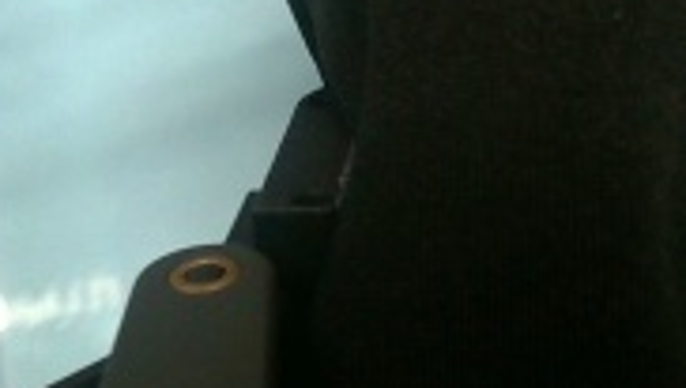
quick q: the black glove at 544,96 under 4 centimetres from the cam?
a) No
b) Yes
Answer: a
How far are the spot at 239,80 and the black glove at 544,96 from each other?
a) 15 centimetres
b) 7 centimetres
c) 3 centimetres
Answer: a
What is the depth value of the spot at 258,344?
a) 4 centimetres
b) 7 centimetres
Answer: b
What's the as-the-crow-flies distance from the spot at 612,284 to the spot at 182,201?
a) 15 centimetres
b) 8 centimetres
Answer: a
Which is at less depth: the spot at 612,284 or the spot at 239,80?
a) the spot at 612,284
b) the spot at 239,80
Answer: a
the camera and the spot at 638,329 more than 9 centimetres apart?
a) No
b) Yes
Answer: a
